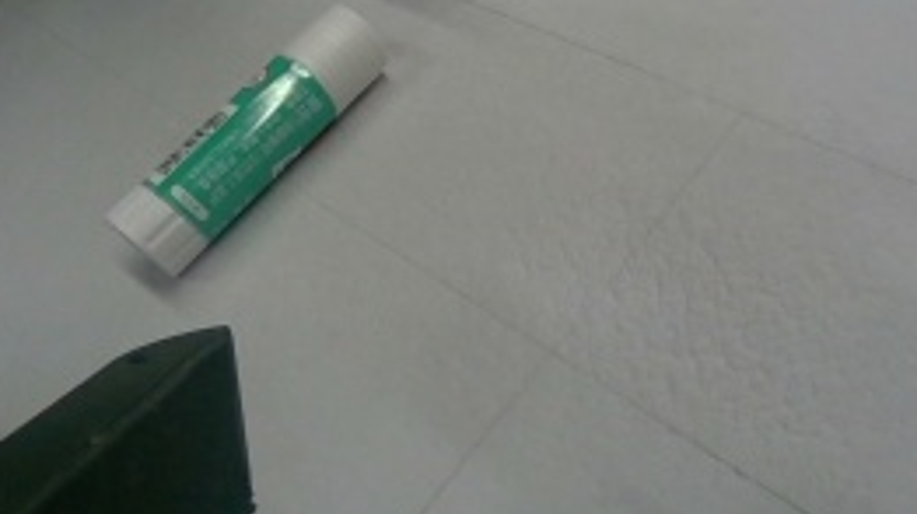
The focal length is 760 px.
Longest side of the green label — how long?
5 centimeters
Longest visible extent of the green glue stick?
9 centimeters
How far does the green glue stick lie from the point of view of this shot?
22 centimeters
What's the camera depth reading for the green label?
22 centimeters
